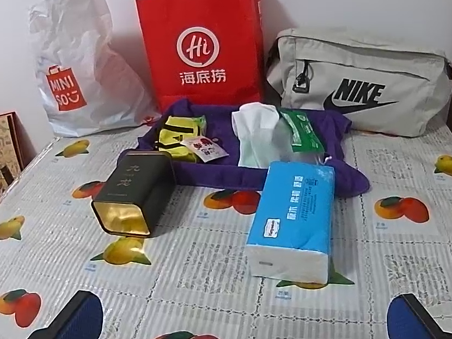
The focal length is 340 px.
Input: Give me the longest visible dimension of the dark tin box. Reply in plain English.
Output: I make the dark tin box about 13.9 centimetres.
Input: Which of the grey Nike bag at 364,84 and the blue tissue pack is the camera farther from? Reply in plain English.
Output: I think the grey Nike bag.
Input: what is distance of the green packet to the camera
Reply in plain English.
Output: Roughly 52.9 centimetres.
Input: Before I do anything, I need to know how wide the dark tin box is. Reply in plain English.
Output: Probably around 9.2 centimetres.
Input: If I'm looking through this camera, how far away is the white Miniso bag at 81,68? Reply in plain English.
Output: 56.1 centimetres from the camera.
Input: Check which of the dark tin box and the purple cloth is farther from the camera. Reply in plain English.
Output: The more distant is the purple cloth.
Input: I'd like the distance from the camera to the red paper bag at 203,46. Reply in plain English.
Output: Its depth is about 60.7 centimetres.
